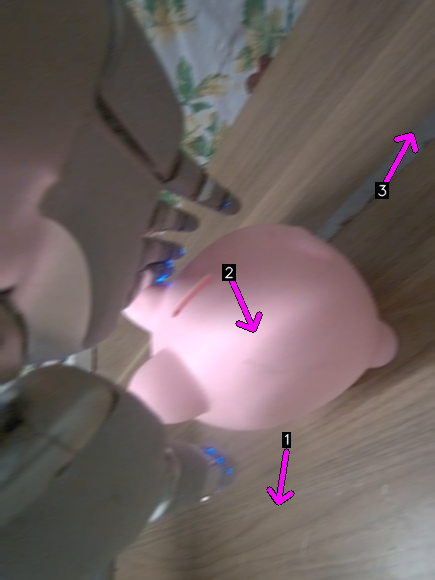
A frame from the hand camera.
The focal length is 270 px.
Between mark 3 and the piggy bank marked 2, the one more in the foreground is the piggy bank marked 2.
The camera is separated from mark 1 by 0.20 m.
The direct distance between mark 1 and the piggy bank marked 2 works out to 0.17 m.
